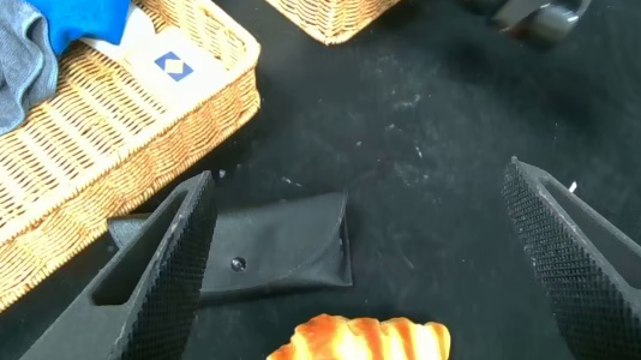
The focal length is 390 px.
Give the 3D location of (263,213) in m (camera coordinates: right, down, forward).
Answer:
(-0.041, 0.024, 0.278)

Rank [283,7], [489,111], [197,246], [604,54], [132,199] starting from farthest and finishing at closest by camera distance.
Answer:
[604,54] → [283,7] → [489,111] → [132,199] → [197,246]

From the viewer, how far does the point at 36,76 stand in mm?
321

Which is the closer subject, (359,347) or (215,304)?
(359,347)

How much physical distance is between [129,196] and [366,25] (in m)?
0.30

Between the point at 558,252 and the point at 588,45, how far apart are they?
481 millimetres

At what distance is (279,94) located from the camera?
0.38 metres

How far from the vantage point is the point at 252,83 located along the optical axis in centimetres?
33.6

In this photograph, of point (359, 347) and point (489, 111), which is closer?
point (359, 347)

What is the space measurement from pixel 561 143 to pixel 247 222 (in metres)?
0.32

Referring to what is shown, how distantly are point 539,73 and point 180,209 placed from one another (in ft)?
1.46

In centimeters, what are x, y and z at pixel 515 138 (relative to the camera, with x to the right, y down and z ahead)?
(19.3, -4.1, 37.9)

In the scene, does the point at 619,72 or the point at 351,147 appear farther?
the point at 619,72

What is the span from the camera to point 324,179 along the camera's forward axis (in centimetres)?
33.8

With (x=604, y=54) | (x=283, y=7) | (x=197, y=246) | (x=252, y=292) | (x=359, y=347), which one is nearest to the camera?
(x=197, y=246)

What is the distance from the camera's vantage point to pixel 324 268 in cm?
28.3

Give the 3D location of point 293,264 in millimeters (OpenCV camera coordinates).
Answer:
(-19, 60, 273)

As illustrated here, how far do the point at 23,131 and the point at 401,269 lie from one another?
329 mm

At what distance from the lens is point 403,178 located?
1.135 ft

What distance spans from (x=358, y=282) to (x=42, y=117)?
297 mm

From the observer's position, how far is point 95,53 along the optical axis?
0.37 metres

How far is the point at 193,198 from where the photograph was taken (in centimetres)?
10.4

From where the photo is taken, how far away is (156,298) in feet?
0.26
